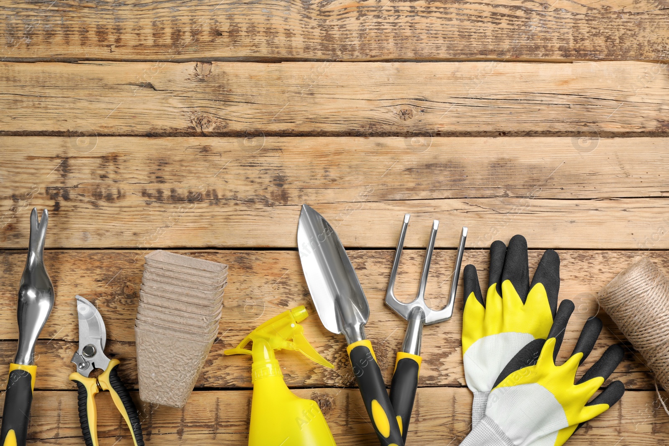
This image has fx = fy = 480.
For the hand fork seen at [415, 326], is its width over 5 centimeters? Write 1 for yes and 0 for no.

1

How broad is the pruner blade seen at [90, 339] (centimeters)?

Approx. 3.2 centimeters.

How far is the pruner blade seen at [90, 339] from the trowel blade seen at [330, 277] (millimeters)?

Approx. 287 millimeters.

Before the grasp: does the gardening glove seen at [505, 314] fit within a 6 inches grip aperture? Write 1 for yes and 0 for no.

1

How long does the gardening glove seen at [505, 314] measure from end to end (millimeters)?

Approx. 229 millimeters.

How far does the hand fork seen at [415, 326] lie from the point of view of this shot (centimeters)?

Approx. 56.0 centimeters.

